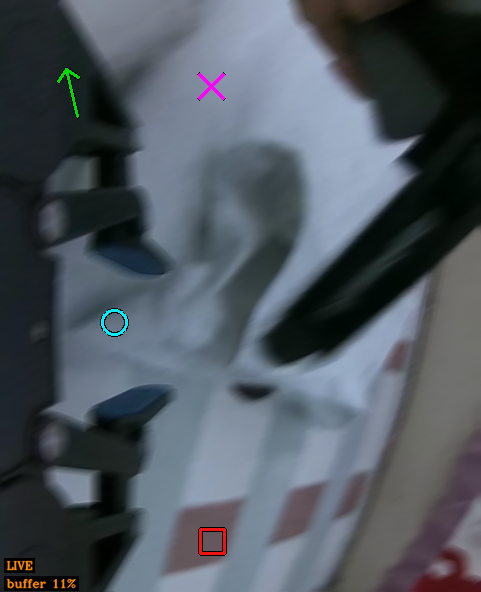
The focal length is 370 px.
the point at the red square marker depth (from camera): 24.8 centimetres.
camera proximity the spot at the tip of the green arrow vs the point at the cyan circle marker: The spot at the tip of the green arrow.
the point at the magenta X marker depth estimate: 20.2 centimetres.
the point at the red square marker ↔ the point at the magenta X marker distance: 32.5 centimetres.
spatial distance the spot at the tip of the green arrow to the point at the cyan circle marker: 13.6 centimetres.
